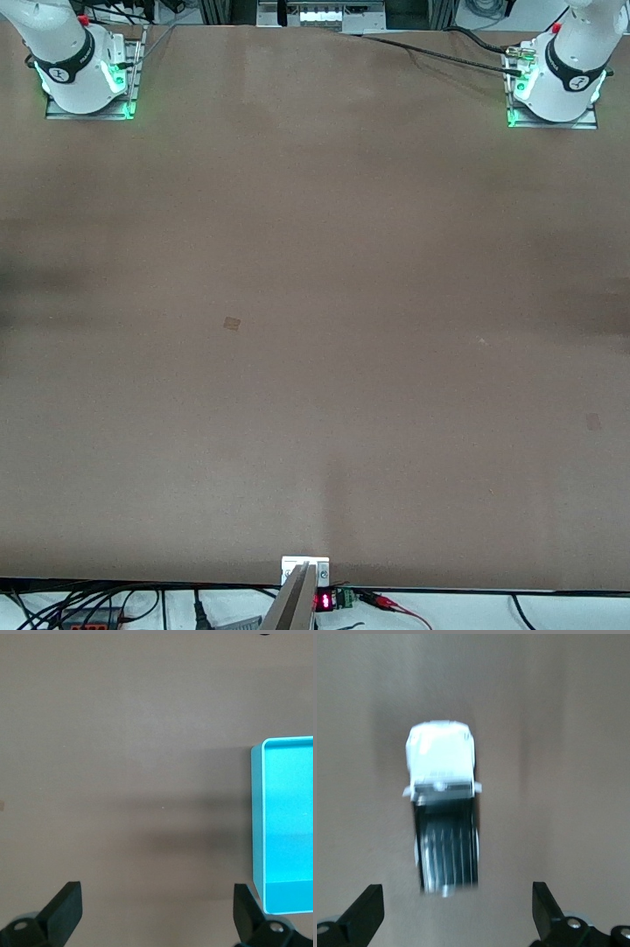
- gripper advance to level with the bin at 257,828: 0.332 meters
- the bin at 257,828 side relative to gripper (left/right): right
